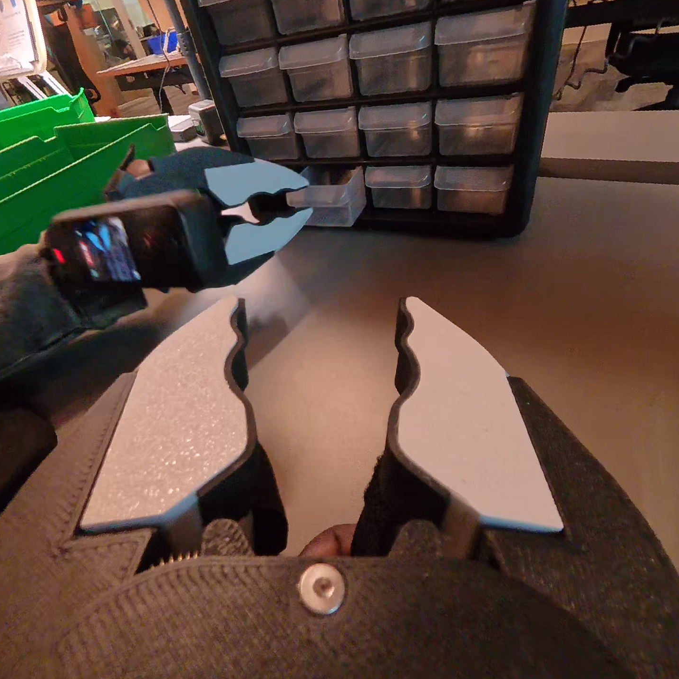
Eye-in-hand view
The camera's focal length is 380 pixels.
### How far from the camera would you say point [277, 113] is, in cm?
32.6cm.

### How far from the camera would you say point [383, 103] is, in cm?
28.9cm.

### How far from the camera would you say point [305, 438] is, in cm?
21.8cm.

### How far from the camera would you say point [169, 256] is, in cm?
17.6cm.

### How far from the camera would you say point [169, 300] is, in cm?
33.8cm.

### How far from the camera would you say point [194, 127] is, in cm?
72.4cm.

